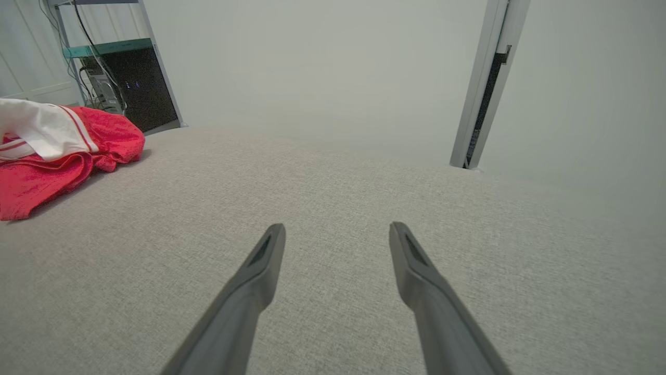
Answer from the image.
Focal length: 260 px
What's the distance from my viewpoint to the surface at column 243, row 117? Tell me briefly.
Looks like 85.0 cm.

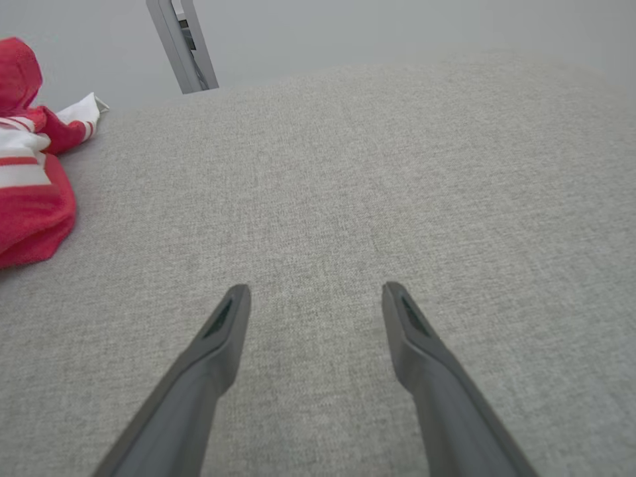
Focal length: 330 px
What's the distance from my viewpoint to the surface at column 507, row 70? Tell me briefly.
Looks like 28.5 cm.

